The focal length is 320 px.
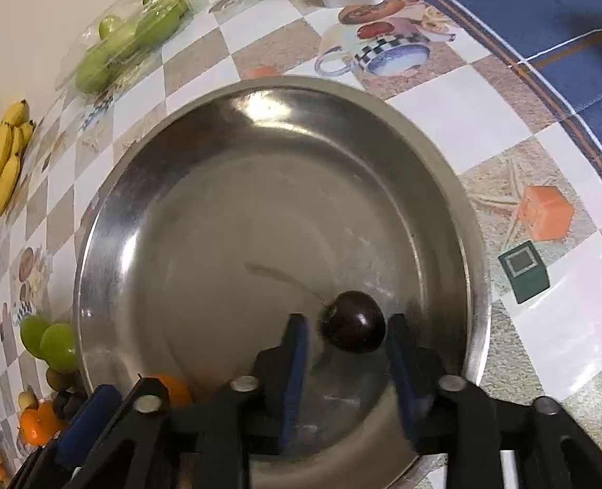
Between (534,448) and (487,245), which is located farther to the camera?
(487,245)

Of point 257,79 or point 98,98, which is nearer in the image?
point 257,79

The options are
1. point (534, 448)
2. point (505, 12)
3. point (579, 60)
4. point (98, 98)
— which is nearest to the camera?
point (534, 448)

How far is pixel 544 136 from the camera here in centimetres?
12.8

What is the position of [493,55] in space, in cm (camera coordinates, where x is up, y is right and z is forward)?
(12.0, 11.6, 14.9)

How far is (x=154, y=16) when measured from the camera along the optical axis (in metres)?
0.241

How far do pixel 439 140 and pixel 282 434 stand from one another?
15.0 centimetres

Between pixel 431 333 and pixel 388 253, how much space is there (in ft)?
0.137

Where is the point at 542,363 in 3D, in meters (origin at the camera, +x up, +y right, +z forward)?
(-0.055, 0.106, 0.107)

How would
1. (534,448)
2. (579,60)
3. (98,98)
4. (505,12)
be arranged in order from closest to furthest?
(534,448)
(579,60)
(505,12)
(98,98)

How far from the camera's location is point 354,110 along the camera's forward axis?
5.46 inches

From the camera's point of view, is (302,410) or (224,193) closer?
(302,410)

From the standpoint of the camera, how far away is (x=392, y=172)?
0.138 m

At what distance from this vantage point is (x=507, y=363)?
114mm

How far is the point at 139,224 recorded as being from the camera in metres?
0.199

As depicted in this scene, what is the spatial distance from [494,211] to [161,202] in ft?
0.648

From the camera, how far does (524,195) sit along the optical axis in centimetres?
12.7

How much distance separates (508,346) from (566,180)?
0.090 metres

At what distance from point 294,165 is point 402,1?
16.2 cm

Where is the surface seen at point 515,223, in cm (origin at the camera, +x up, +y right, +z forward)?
(1.0, 10.0, 12.6)

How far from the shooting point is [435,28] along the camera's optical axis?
0.168 m

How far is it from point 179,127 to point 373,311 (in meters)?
0.154

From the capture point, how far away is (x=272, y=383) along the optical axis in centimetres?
8.2
